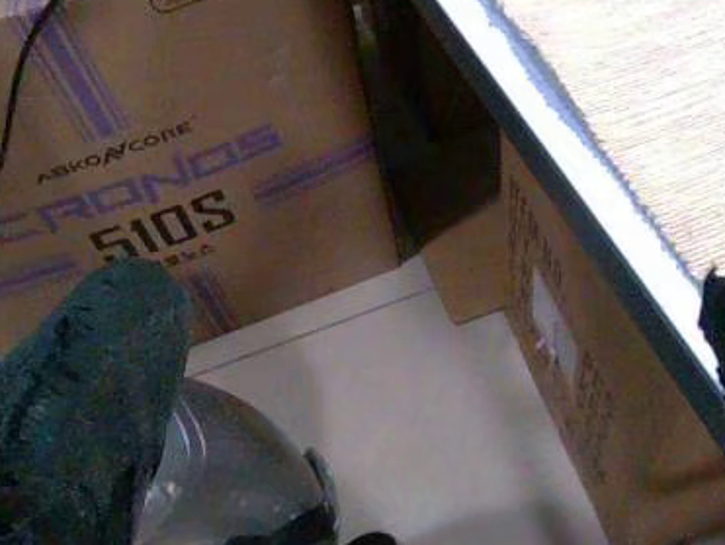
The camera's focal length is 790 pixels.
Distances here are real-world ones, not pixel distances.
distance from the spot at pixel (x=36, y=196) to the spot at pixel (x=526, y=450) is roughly 0.561 m
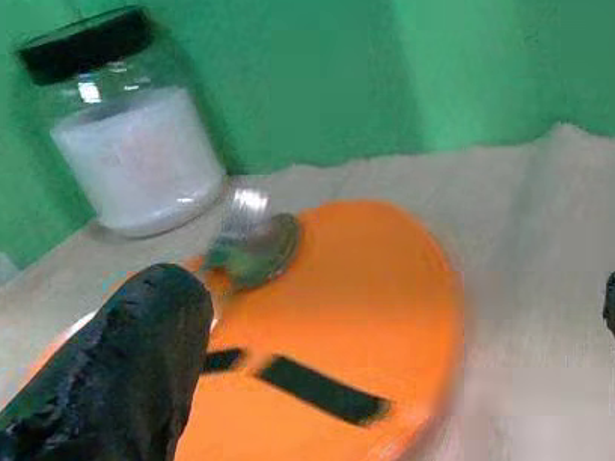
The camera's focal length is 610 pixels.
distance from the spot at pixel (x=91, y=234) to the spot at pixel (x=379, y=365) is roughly 0.343 m
